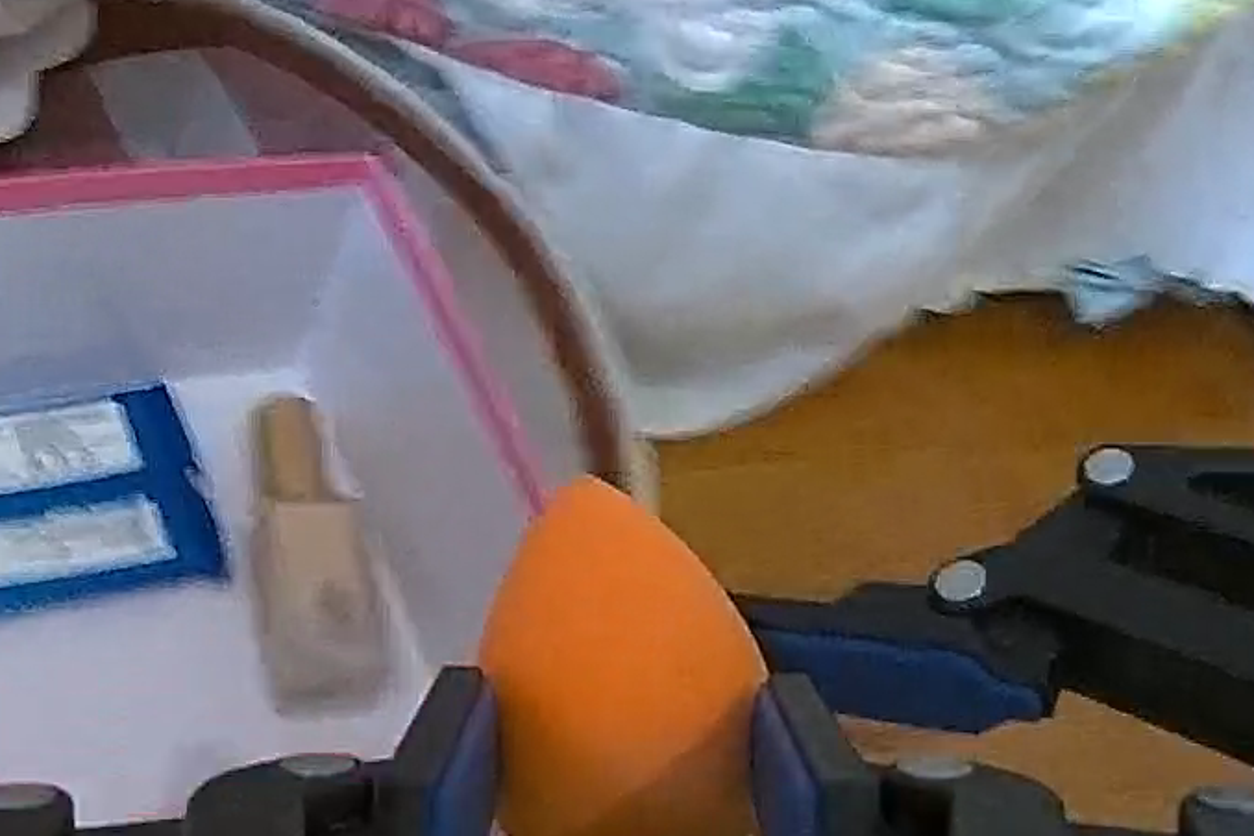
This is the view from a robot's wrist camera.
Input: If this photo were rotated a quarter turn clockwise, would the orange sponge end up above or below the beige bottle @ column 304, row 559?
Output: below
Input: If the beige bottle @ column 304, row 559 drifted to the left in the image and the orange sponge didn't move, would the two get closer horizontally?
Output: no
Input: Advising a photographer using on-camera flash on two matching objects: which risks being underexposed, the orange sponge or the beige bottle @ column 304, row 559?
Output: the beige bottle
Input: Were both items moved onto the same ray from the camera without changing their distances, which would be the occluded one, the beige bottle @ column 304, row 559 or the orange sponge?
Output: the beige bottle
